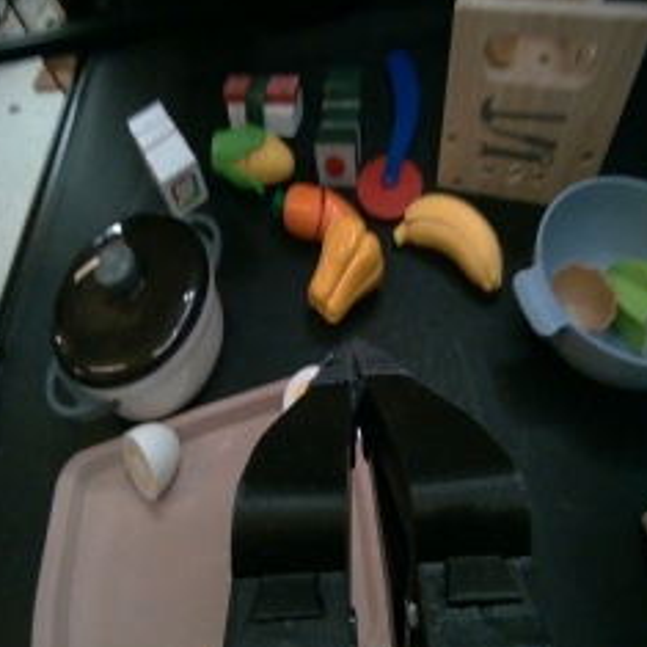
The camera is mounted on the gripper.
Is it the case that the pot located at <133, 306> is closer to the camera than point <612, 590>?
nope
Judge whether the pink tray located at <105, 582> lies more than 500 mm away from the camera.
nope
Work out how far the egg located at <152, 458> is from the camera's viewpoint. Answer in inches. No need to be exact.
11 in
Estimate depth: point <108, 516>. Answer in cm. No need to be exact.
30 cm
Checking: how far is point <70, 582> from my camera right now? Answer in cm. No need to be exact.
28 cm
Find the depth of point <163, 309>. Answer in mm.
290 mm
